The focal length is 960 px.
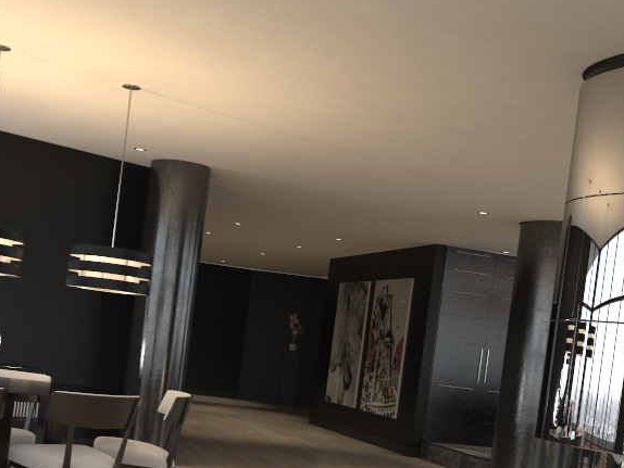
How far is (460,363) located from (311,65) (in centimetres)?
768

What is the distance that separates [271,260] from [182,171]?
8885mm

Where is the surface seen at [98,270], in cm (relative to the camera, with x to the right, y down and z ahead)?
(-131, 22, 585)

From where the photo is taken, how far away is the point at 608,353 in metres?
4.47

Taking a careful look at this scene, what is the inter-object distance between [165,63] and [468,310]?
301 inches

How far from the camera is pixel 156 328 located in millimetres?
8455

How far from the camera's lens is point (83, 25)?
5130 mm

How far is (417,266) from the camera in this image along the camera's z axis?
12816 mm

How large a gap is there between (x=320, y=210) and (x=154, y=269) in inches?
106

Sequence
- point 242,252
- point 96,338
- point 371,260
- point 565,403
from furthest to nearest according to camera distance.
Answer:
point 242,252, point 371,260, point 96,338, point 565,403

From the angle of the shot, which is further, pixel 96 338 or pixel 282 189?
pixel 282 189

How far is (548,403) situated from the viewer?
474 cm

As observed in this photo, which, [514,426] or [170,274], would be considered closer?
[170,274]

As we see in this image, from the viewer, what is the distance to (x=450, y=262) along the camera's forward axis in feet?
40.9

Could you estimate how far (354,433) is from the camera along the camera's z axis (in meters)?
13.8

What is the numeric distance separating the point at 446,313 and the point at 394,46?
7.78 metres

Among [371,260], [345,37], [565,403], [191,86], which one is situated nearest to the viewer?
[565,403]

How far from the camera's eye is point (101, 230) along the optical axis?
8.80m

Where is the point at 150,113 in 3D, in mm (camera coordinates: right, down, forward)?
(-1157, -856, 6962)

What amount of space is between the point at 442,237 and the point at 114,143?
4883mm

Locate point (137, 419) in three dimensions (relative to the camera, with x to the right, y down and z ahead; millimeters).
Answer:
(-1555, 1650, 8370)

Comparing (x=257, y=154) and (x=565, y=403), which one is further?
(x=257, y=154)

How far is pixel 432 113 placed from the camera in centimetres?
616
